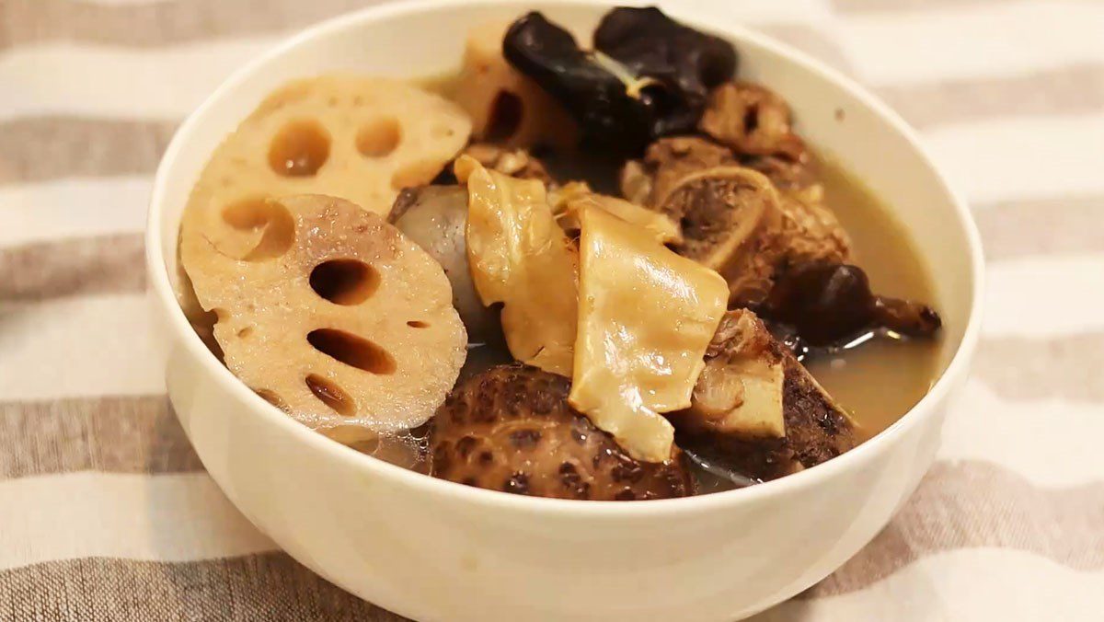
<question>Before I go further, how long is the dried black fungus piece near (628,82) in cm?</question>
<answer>around 5.0 centimeters</answer>
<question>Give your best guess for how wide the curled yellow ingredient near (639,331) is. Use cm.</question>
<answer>around 2.5 centimeters</answer>
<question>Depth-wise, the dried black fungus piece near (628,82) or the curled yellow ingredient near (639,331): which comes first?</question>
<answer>the curled yellow ingredient</answer>
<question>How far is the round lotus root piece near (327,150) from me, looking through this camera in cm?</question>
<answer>around 35.7 centimeters</answer>
